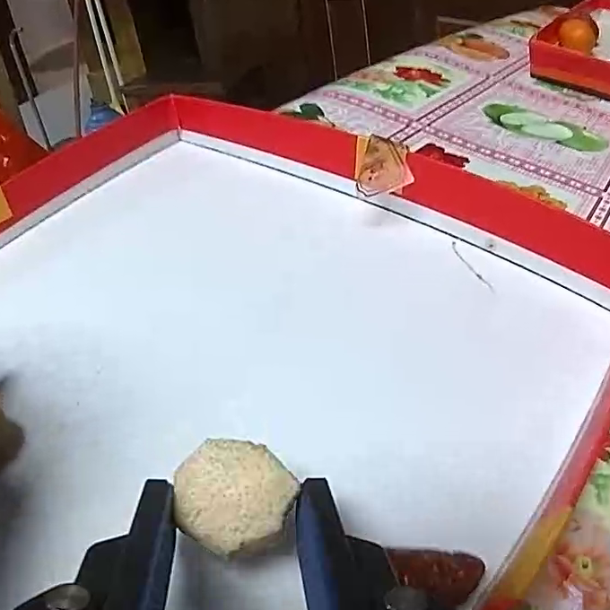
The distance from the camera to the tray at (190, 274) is 21.5 centimeters.
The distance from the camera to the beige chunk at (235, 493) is 11.3 centimeters.
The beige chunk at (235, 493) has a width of 2.6 centimeters.
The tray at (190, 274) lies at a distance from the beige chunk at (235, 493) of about 12.0 centimeters.
